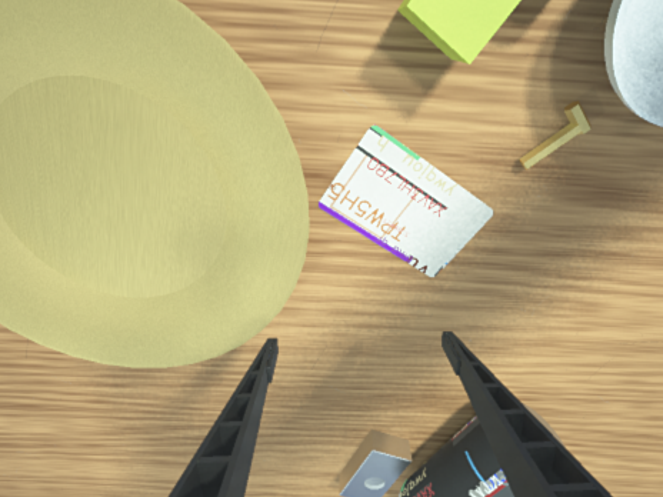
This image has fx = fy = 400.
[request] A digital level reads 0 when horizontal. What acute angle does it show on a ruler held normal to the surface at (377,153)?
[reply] 90°
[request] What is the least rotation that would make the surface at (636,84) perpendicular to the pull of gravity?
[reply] 47°
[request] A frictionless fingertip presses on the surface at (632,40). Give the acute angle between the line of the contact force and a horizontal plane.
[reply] 88°
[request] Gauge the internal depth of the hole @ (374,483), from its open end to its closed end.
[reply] 0.003 m
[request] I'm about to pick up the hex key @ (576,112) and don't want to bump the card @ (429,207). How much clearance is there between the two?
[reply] 0.027 m
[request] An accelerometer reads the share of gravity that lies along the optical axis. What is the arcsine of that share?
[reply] 62°
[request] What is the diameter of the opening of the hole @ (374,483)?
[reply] 0.017 m
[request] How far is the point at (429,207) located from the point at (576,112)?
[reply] 0.083 m
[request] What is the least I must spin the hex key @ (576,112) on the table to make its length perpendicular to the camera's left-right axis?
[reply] 46°
